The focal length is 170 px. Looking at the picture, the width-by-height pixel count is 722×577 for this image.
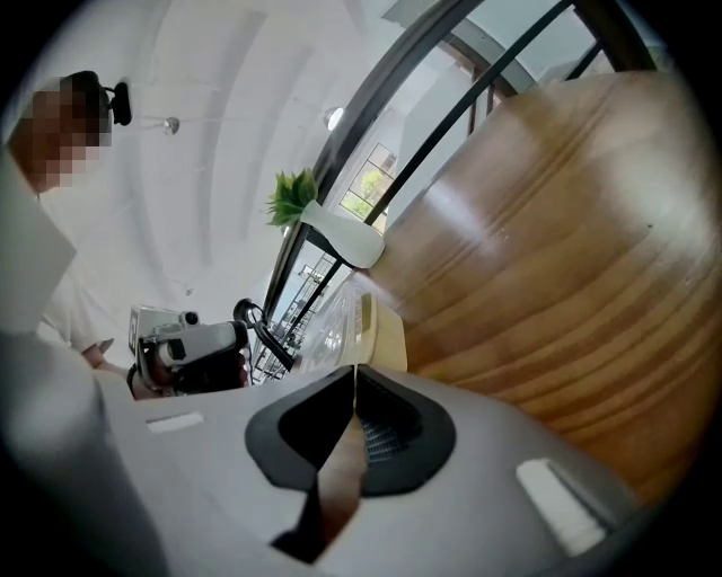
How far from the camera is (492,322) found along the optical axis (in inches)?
3.68

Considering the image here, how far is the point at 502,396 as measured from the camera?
0.212 ft

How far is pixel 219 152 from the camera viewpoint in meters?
2.238

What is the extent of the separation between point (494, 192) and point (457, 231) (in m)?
0.063

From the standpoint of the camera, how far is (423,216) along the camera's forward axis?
29.2 centimetres

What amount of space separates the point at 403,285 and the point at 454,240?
0.284 ft

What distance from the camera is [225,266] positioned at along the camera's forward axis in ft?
15.271

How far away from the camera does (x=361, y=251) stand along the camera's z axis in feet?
1.249

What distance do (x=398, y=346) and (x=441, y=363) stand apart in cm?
4.5

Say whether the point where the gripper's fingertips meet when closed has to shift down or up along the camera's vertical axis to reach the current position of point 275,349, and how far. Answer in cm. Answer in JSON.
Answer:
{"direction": "down", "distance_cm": 26.0}

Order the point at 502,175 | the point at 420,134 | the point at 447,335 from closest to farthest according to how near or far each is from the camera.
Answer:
the point at 447,335, the point at 502,175, the point at 420,134

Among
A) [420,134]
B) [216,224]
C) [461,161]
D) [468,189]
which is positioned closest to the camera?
[468,189]

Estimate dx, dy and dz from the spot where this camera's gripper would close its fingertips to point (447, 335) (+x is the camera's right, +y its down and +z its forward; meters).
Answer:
(0.077, -0.012, 0.015)

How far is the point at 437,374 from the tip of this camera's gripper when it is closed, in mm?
66

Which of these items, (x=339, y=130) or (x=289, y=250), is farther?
(x=289, y=250)

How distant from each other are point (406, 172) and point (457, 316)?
470mm

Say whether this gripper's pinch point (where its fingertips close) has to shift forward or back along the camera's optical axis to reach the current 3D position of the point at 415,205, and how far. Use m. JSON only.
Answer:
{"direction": "forward", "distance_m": 0.259}

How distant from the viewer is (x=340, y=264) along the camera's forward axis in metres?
0.694

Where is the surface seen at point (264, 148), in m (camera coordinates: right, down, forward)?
(-2.229, -3.230, 3.141)

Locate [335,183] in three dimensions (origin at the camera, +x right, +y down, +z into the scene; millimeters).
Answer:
(-72, -322, 501)

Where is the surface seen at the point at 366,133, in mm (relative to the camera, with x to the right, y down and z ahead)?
(23, -423, 390)

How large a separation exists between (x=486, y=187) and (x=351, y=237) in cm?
27.1

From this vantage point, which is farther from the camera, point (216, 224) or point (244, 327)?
point (216, 224)

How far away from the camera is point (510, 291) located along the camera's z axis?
0.092 meters

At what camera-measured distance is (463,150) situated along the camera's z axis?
0.921 feet

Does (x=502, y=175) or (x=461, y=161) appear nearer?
(x=502, y=175)

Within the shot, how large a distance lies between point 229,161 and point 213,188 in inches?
26.35
